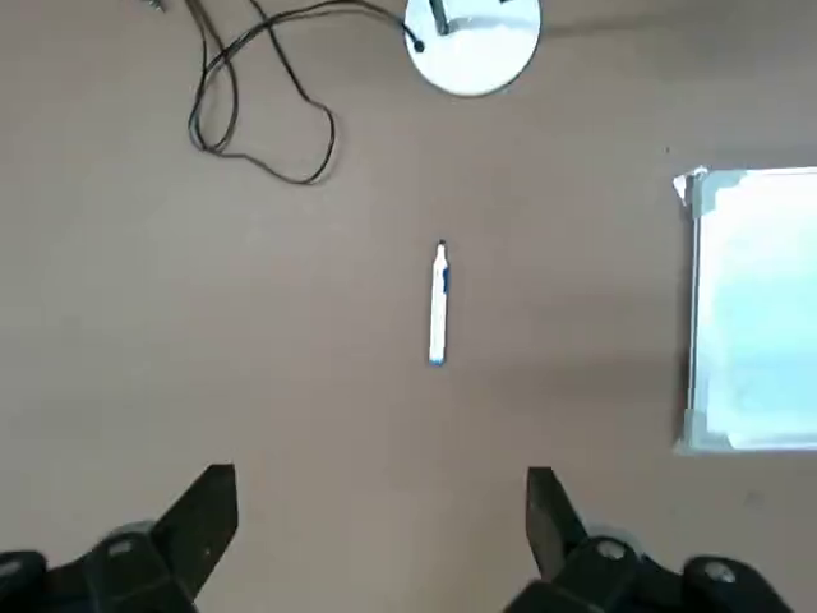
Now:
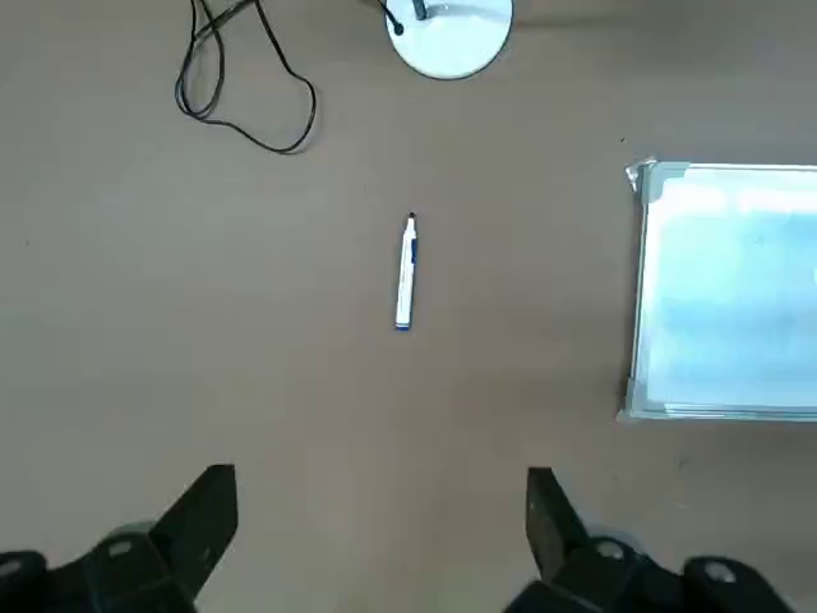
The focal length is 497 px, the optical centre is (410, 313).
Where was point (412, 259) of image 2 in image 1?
[444, 289]
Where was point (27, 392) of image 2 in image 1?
[54, 442]
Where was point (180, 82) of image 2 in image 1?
[193, 117]
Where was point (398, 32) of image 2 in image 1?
[419, 50]
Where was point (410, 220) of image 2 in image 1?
[440, 248]
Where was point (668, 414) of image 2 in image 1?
[732, 446]
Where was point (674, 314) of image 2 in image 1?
[733, 336]
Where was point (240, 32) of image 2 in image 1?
[253, 61]
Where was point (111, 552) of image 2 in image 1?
on the gripper
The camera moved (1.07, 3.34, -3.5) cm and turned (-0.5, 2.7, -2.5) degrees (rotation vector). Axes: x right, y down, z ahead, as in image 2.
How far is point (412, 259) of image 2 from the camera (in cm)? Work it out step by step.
Same point in image 1: (444, 289)
Lens distortion: small
Corrected for the turn = (444, 289) rotated by (0.5, -2.7, 2.5) degrees = (422, 286)
Shift in y = 286 − 259 = 27 px
Pixels from centre = 286 − 313 = -27 px
Depth = (focal length × move down − pixels from centre × move ahead) / shift = (497 × 3.34 − (-27) × (-3.5)) / 27 = (1659.98 − 94.5) / 27 = 1565.48 / 27 = 58.0 cm
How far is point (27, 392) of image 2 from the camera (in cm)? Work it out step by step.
Same point in image 1: (54, 442)
Lens distortion: small
Corrected for the turn = (54, 442) rotated by (0.5, -2.7, 2.5) degrees = (13, 425)
Shift in y = 425 − 392 = 33 px
Pixels from centre = 425 − 313 = 112 px
Depth = (focal length × move down − pixels from centre × move ahead) / shift = (497 × 3.34 − 112 × (-3.5)) / 33 = (1659.98 − (-392)) / 33 = 2051.98 / 33 = 62.2 cm
